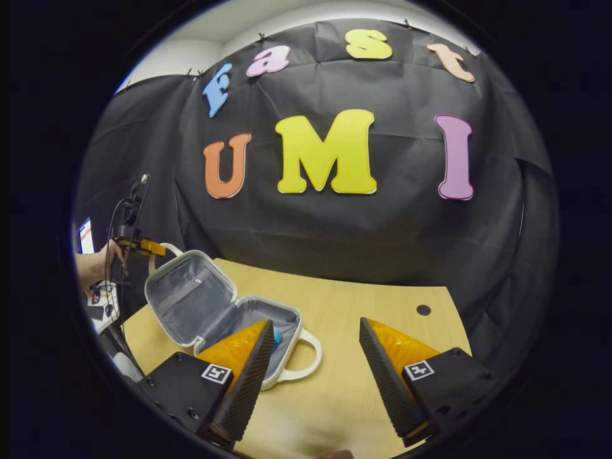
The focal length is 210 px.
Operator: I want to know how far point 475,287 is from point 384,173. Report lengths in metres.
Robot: 0.639 metres.
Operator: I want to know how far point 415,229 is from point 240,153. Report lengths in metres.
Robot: 0.775 metres.
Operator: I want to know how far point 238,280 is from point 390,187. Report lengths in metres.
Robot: 0.726 metres.
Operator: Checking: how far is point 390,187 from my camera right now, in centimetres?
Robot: 64.1 centimetres.
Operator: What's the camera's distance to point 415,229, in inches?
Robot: 25.7 inches.
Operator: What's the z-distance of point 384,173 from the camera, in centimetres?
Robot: 63.9 centimetres.
